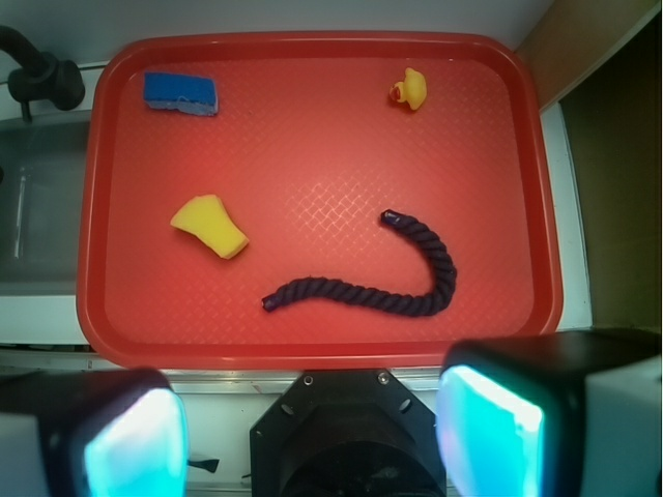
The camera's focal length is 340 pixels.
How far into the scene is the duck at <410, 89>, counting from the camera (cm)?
It's roughly 29.0 cm from the lens.
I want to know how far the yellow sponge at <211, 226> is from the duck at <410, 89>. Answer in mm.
I'd say 204 mm.
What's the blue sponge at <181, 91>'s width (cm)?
Around 3.3 cm, I'd say.
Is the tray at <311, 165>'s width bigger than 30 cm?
Yes.
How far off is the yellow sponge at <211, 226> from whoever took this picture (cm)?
26.6 cm or so.
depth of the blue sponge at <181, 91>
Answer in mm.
296 mm, roughly.
